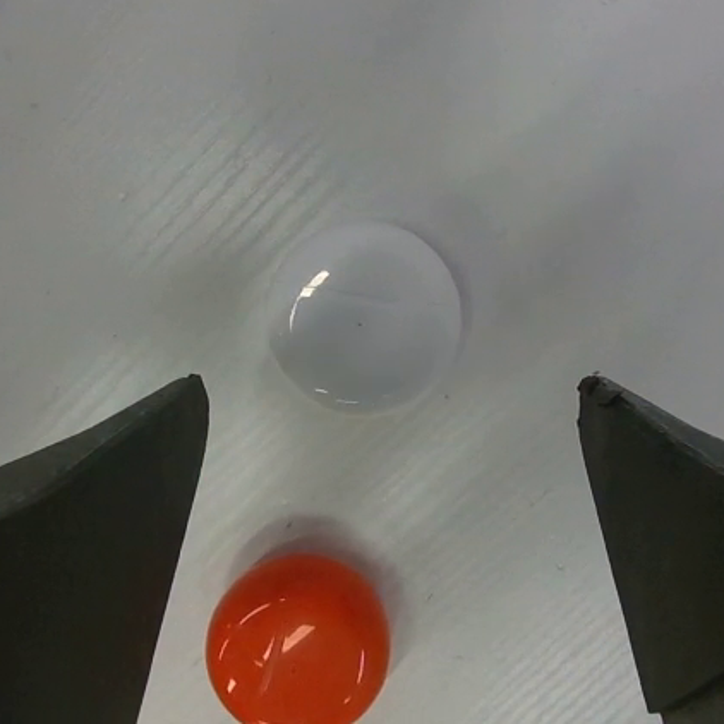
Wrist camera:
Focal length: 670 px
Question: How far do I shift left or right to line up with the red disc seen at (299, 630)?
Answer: 24 millimeters to the left

